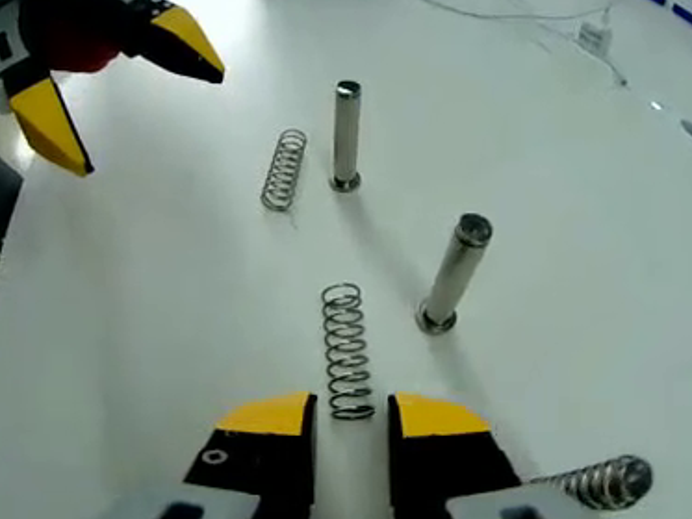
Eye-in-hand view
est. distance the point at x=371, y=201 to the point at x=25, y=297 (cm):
19
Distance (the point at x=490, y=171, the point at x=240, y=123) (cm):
16
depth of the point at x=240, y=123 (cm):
24
